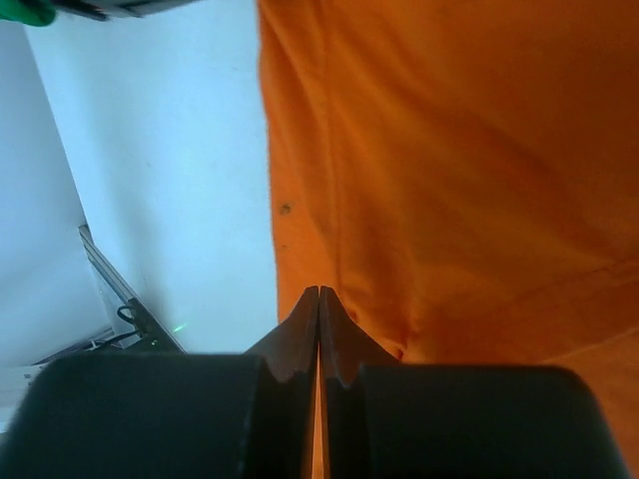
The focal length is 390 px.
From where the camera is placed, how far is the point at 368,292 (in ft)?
0.663

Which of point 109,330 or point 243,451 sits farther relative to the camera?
point 109,330

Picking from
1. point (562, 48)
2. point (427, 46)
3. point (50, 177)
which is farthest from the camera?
point (50, 177)

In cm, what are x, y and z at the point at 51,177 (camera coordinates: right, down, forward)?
(-44.4, -11.4, 63.2)

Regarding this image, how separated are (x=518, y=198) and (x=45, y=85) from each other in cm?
57.0

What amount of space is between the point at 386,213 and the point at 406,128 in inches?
1.59

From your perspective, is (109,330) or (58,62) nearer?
(58,62)

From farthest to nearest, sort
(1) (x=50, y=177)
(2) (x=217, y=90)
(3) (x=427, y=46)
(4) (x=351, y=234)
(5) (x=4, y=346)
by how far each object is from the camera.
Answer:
(5) (x=4, y=346) → (1) (x=50, y=177) → (2) (x=217, y=90) → (4) (x=351, y=234) → (3) (x=427, y=46)

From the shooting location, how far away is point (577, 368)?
0.485ft

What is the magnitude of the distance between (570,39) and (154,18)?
0.824 ft

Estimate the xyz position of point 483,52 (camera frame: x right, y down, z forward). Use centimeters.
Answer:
(5.4, -6.5, 12.8)

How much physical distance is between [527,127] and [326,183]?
0.309 ft

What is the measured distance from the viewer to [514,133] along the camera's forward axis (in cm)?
13.5

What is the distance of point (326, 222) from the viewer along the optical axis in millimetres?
204

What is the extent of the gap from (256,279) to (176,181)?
0.367ft

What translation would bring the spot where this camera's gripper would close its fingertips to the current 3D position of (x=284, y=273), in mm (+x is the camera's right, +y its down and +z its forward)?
(-23, 1, 107)

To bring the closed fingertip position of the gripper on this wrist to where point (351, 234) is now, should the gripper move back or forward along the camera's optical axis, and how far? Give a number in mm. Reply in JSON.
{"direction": "forward", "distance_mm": 48}

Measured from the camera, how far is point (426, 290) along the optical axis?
18.1cm

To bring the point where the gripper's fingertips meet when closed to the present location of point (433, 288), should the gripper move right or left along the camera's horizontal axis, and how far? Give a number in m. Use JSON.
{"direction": "right", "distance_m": 0.053}

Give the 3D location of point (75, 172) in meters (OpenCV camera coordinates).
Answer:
(-0.347, -0.105, 0.543)

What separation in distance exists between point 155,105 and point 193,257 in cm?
14.0

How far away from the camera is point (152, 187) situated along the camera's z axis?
372 millimetres

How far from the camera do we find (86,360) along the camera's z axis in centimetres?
3.3

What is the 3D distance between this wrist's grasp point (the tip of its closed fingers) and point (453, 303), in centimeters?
6.7

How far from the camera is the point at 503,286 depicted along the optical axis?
15.9 centimetres

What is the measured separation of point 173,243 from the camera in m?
0.391

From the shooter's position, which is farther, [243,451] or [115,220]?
[115,220]
